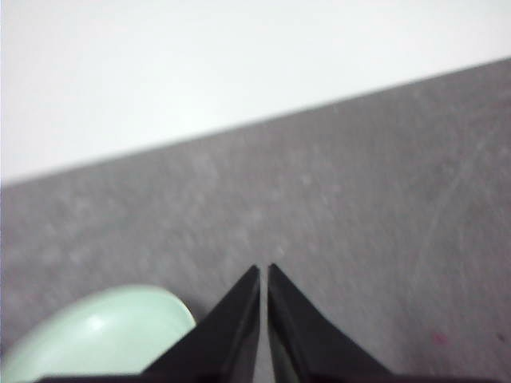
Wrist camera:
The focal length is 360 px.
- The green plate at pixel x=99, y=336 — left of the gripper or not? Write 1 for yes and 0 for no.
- 1
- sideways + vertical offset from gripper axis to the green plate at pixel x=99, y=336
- left 0.151 m / down 0.176 m
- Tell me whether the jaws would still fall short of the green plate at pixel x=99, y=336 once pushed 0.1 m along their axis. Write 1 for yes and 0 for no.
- 1
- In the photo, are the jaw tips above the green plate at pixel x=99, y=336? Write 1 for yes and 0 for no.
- 1
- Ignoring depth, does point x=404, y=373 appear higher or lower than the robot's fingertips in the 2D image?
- lower
